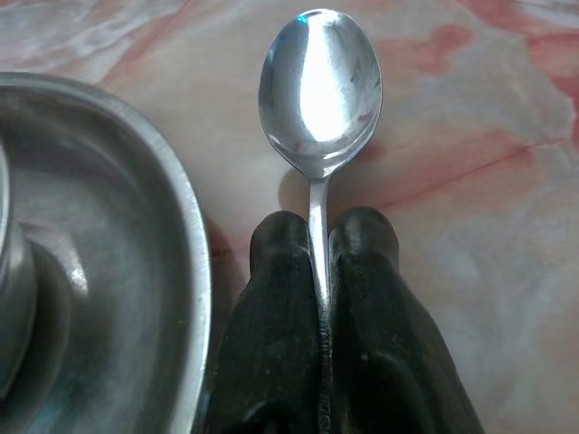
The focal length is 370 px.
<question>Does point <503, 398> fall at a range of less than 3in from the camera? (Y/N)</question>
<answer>N</answer>
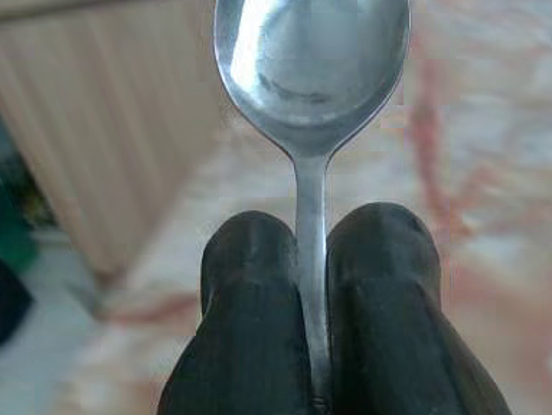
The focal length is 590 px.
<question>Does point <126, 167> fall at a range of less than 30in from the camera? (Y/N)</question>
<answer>N</answer>
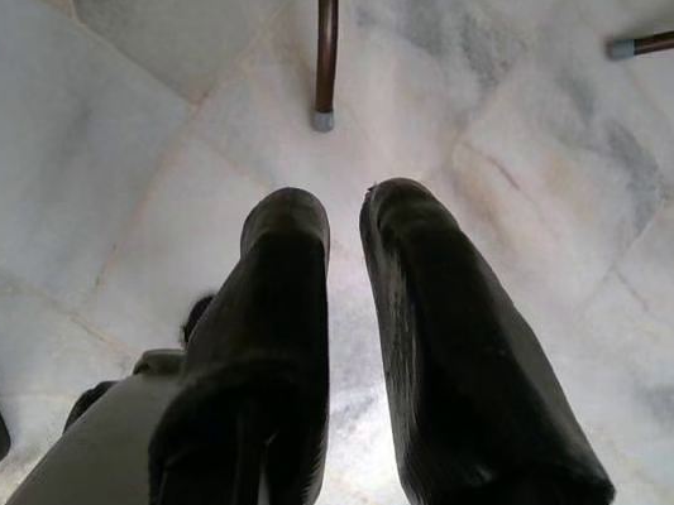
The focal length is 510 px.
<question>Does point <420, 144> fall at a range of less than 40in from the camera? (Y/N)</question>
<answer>Y</answer>
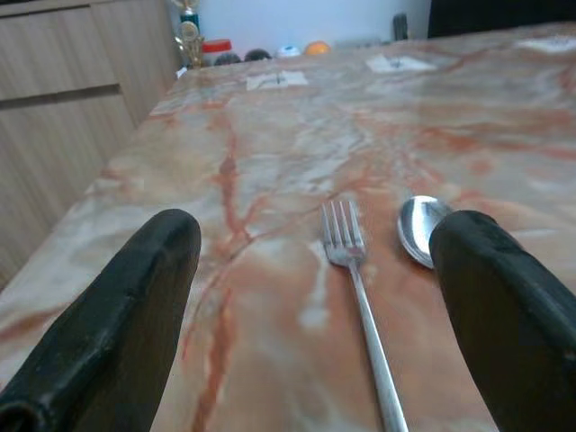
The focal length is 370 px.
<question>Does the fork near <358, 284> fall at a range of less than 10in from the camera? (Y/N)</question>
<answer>Y</answer>
